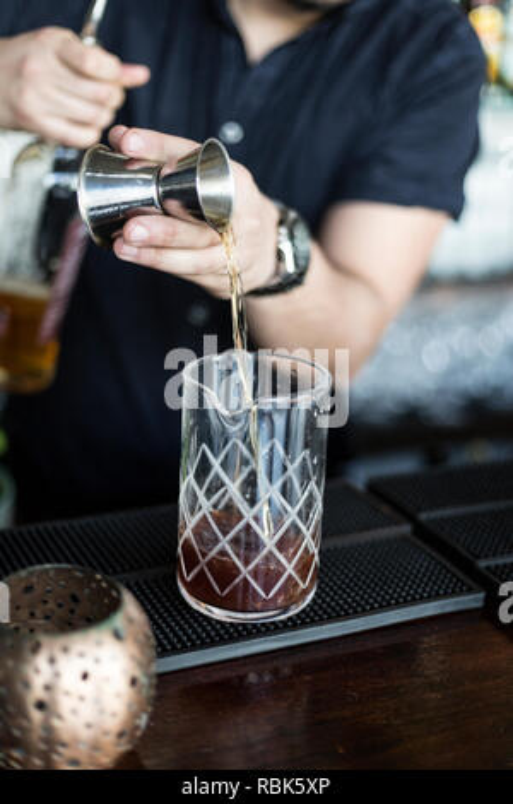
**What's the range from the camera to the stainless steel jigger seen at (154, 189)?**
The stainless steel jigger seen at (154, 189) has a depth from the camera of 87.8 centimeters.

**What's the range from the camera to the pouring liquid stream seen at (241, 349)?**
The pouring liquid stream seen at (241, 349) has a depth from the camera of 94.0 centimeters.

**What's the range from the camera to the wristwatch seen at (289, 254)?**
The wristwatch seen at (289, 254) has a depth from the camera of 111.2 centimeters.

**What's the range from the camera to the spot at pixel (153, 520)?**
The spot at pixel (153, 520) has a depth from the camera of 105.4 centimeters.

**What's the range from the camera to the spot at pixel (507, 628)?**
The spot at pixel (507, 628) has a depth from the camera of 95.0 centimeters.

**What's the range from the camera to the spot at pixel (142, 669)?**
The spot at pixel (142, 669) has a depth from the camera of 76.7 centimeters.

